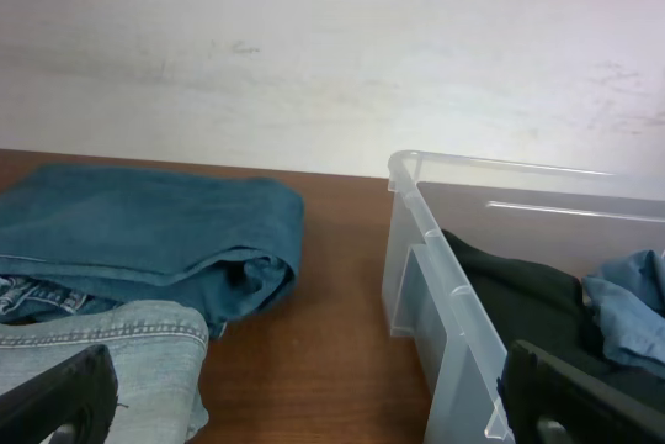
> To turn away from the blue garment @ (116,234), should the wrist camera pan left or right?
Right.
> Which border of the image, right or left, is nearer to the container @ (562,217)?
Right.
> If this photo were flipped top-to-bottom, on which side of centre would the container @ (562,217) be: left or right?
Right.
